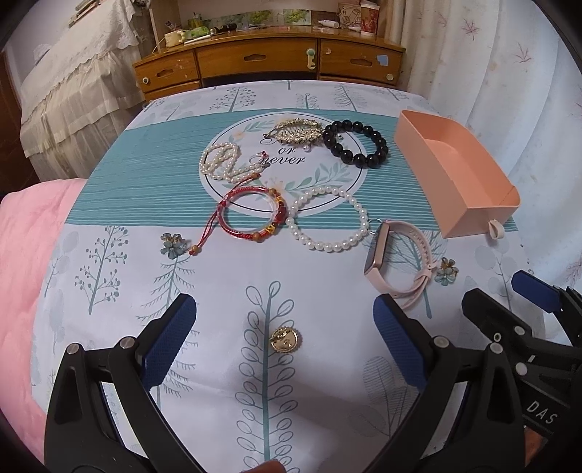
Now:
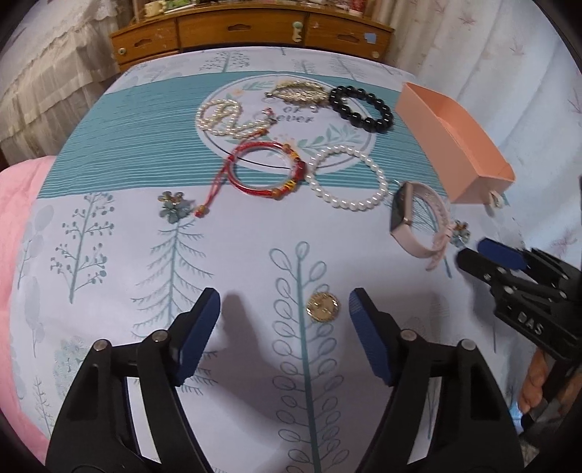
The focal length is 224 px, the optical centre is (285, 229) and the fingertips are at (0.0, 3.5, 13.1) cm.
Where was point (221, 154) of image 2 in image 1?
[217, 198]
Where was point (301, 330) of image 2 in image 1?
[264, 357]
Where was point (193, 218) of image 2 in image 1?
[188, 256]
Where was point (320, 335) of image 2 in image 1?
[281, 364]
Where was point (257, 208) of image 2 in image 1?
[240, 250]
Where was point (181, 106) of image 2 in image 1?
[189, 148]
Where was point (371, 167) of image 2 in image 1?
[355, 207]
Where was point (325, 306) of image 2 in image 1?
[286, 339]
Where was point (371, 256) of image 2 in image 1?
[340, 296]
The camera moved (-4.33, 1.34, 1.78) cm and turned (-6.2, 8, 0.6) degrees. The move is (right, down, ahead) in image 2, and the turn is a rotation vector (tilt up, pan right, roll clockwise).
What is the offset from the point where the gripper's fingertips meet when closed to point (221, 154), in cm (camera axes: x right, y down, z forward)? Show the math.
Match in image 1: (217, 198)
Lens distortion: small
With the camera's turn undone = (217, 198) rotated by (6.2, -8, -0.6) degrees = (179, 171)
Disparity in x = 179 - 221 = -42 px
Pixels from centre = 179 - 285 = -106 px
Depth = (focal length * move right - pixels from centre * move ahead) / disparity = (224 * (-4.33) - (-106) * 1.78) / (-42) = (-969.92 - (-188.68)) / (-42) = -781.24 / (-42) = 18.6 cm
Right of the camera: about -5.7 cm
Down from the camera: about -6.7 cm
From the fingertips = (right, down, depth) - fingertips = (-5.7, -6.7, 18.6) - (0.0, 3.5, 13.1) = (-5.7, -10.2, 5.5) cm
Is that point where the fingertips would close? no
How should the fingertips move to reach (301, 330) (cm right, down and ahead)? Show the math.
Match in image 1: (264, 357)
Lens distortion: noticeable, but triangulation still works here
With the camera's turn undone = (264, 357) rotated by (6.2, -8, -0.6) degrees = (235, 329)
Disparity in x = 235 - 301 = -66 px
Pixels from centre = 235 - 285 = -50 px
Depth = (focal length * move right - pixels from centre * move ahead) / disparity = (224 * (-4.33) - (-50) * 1.78) / (-66) = (-969.92 - (-89)) / (-66) = -880.92 / (-66) = 13.3 cm
Right of the camera: about 1.1 cm
Down from the camera: about 6.5 cm
From the fingertips = (right, down, depth) - fingertips = (1.1, 6.5, 13.3) - (0.0, 3.5, 13.1) = (1.1, 3.0, 0.2) cm
Is that point where the fingertips would close? no
